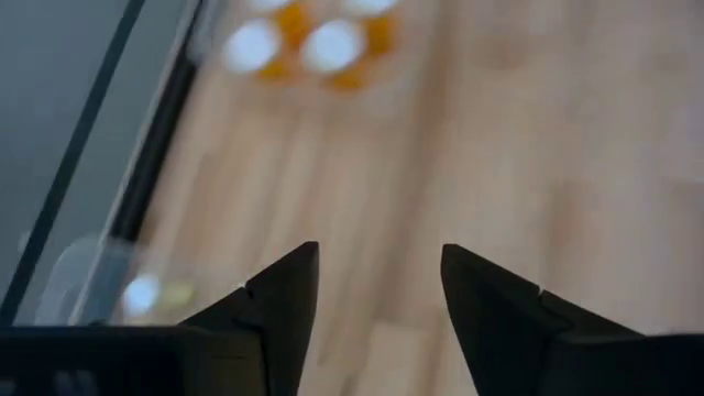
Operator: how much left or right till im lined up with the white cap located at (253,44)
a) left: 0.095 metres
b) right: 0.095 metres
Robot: a
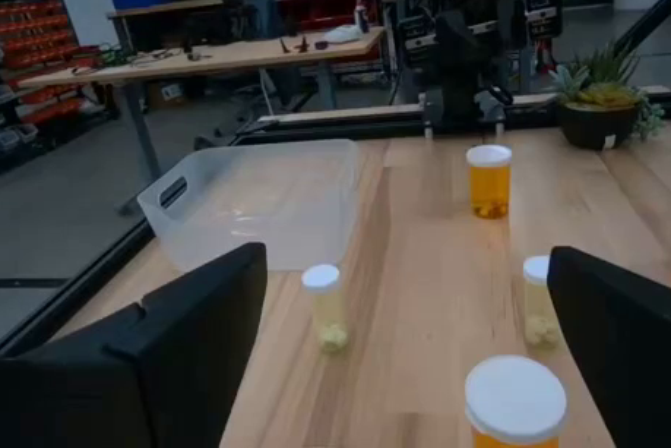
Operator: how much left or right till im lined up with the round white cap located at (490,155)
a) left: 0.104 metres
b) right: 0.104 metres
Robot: b
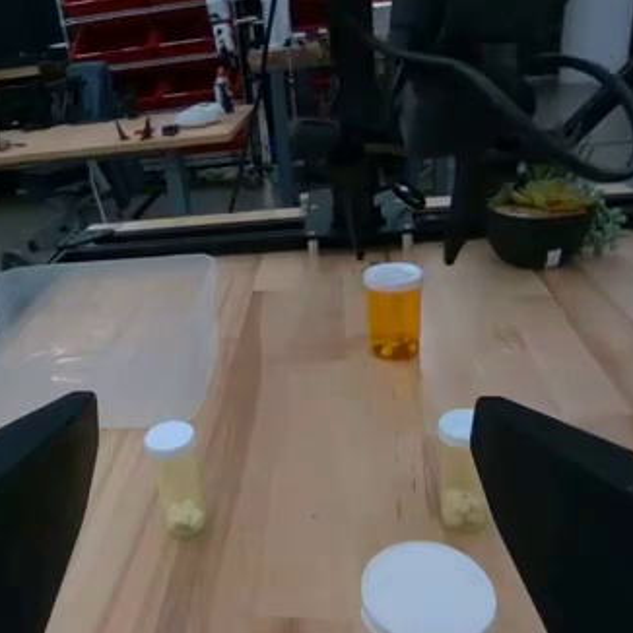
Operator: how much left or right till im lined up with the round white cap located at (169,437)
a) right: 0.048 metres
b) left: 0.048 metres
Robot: b
